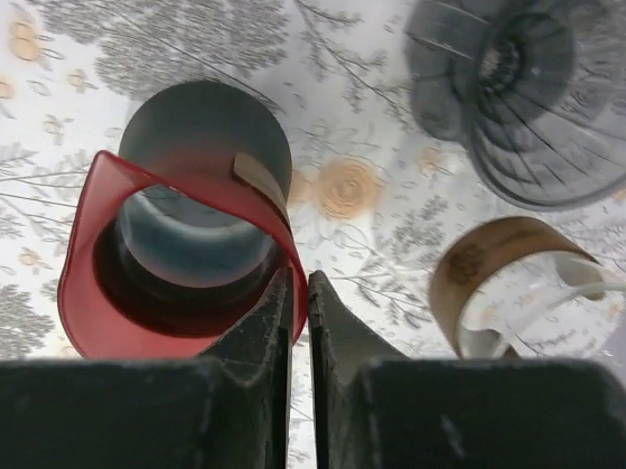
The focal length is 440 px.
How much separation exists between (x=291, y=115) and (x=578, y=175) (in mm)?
143

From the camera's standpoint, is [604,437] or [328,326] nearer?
[604,437]

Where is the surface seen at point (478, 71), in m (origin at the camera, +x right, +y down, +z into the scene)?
(0.061, -0.061, 0.161)

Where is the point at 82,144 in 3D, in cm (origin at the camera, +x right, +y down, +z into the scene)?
(-12.2, -4.7, 22.7)

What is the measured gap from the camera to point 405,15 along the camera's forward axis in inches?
8.79

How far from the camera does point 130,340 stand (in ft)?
0.517

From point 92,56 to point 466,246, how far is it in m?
0.198

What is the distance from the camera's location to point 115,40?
207 millimetres

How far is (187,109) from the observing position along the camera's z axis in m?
0.223

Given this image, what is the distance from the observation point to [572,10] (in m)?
0.192

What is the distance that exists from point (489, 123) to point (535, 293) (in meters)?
0.095

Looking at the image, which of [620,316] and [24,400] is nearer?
[24,400]

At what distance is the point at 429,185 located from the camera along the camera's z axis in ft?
0.895

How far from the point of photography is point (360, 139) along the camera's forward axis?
251 mm

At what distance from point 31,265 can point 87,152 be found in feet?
0.267

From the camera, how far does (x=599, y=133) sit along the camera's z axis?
20.4 centimetres

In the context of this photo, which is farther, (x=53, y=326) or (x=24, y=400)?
(x=53, y=326)
